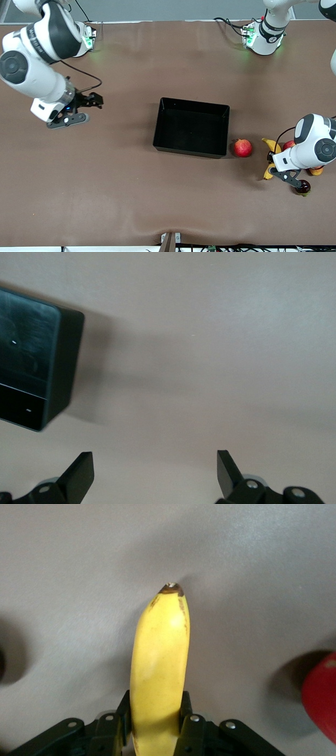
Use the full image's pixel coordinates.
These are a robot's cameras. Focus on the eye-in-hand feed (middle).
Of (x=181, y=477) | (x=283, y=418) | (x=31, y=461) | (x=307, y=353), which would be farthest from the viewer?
(x=31, y=461)

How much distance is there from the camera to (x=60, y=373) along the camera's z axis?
0.390 m

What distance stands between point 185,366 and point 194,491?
1.027 ft

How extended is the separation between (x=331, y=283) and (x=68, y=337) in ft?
1.552

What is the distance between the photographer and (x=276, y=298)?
1.241 ft

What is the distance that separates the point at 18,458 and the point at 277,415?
651 mm

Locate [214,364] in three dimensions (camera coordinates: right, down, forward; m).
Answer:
(0.094, -0.028, 0.423)

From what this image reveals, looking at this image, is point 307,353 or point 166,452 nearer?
point 307,353

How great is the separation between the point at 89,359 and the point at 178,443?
0.894 ft

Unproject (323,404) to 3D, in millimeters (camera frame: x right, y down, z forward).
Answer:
(310, 53, 415)

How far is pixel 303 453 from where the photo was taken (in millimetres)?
447

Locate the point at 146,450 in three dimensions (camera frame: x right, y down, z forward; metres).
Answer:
(-0.051, 0.172, 0.497)

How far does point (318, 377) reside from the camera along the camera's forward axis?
40.3 cm

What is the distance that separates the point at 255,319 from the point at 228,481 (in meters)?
0.347

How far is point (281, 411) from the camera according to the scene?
0.430 metres

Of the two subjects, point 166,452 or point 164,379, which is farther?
point 166,452

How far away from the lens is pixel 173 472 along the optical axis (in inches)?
19.80

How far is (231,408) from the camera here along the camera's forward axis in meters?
0.443

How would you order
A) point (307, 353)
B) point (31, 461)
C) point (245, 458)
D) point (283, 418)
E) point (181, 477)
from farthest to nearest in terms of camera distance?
1. point (31, 461)
2. point (181, 477)
3. point (245, 458)
4. point (283, 418)
5. point (307, 353)

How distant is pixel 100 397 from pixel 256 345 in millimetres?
349

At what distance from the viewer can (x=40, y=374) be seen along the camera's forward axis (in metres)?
0.460

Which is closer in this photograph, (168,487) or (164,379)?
(164,379)

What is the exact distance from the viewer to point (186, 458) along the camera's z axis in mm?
488
